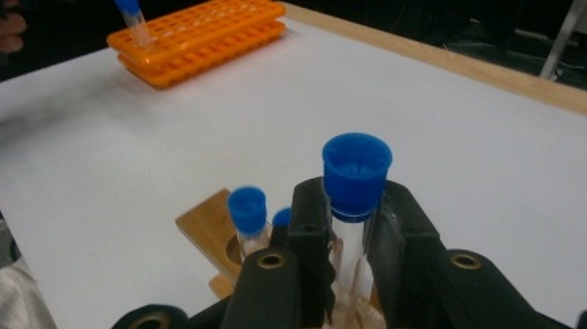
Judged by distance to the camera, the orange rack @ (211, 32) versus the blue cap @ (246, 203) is farther.
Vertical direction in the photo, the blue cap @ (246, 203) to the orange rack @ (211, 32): up.
